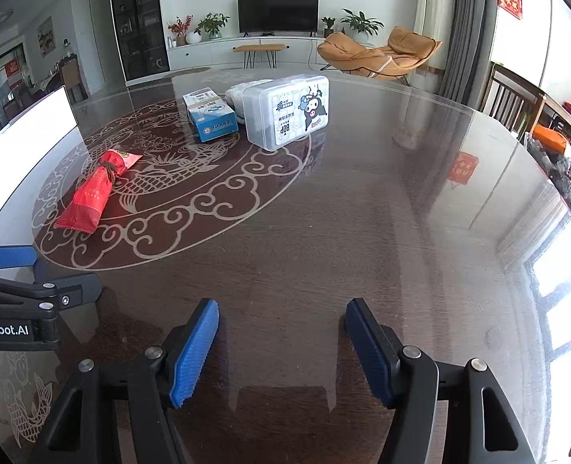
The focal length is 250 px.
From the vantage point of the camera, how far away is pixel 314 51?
2090 mm

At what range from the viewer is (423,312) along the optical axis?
122 mm

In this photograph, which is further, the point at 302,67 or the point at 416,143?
the point at 302,67

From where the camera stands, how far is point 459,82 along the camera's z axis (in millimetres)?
1572

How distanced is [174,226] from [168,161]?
0.300 feet

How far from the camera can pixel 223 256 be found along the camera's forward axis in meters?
0.147

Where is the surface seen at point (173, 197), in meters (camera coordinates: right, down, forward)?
(-0.089, -0.028, 0.182)

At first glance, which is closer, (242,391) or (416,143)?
(242,391)

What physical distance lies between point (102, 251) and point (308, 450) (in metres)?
0.183

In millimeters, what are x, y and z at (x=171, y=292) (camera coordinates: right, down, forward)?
(-66, 35, 130)

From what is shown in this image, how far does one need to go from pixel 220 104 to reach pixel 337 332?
9.85 inches

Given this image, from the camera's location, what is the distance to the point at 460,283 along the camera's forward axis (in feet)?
0.439

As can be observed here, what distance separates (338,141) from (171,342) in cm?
23.0

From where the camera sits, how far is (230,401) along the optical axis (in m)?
0.093

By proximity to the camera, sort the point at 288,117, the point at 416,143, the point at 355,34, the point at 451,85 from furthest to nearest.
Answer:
1. the point at 355,34
2. the point at 451,85
3. the point at 416,143
4. the point at 288,117

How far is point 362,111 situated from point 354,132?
0.074m

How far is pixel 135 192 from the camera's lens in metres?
0.189

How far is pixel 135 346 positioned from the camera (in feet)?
0.350

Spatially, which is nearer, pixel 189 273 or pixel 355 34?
pixel 189 273

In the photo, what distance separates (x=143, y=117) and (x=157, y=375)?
0.376 metres

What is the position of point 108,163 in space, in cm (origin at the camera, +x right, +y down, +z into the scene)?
(-16.3, -6.5, 18.0)

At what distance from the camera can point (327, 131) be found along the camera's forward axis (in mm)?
253

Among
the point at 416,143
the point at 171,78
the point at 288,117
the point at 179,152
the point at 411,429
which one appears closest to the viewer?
the point at 411,429
